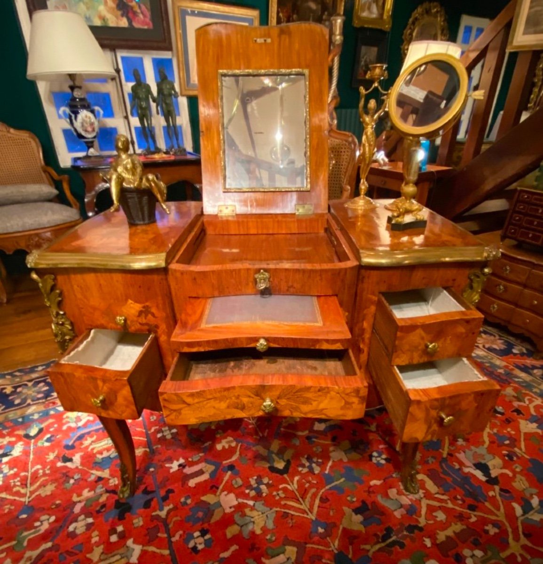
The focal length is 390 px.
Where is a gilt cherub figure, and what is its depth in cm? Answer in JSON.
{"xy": [131, 175], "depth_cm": 82.4}
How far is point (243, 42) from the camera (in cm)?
90.8
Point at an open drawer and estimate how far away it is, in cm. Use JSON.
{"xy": [263, 386], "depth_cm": 66.5}
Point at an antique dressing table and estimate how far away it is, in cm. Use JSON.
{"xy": [264, 277], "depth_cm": 76.9}
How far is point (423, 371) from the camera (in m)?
0.913
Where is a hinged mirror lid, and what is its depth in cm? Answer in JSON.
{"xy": [263, 116], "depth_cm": 95.3}
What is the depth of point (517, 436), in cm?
103.8
